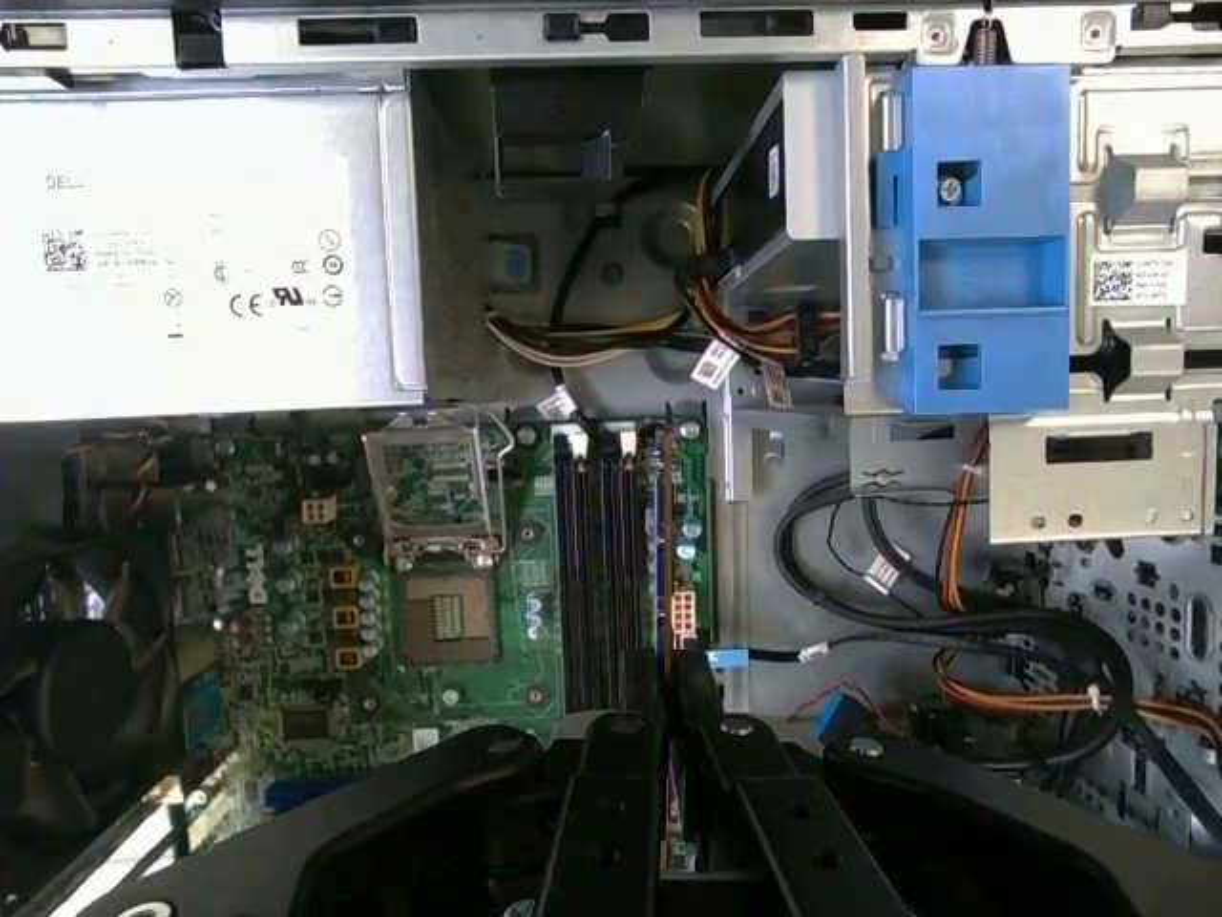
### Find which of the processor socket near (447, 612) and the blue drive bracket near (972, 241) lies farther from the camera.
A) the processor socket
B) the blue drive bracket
A

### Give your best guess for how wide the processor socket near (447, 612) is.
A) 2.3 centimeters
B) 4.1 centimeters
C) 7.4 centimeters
B

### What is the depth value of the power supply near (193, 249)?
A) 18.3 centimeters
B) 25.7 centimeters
A

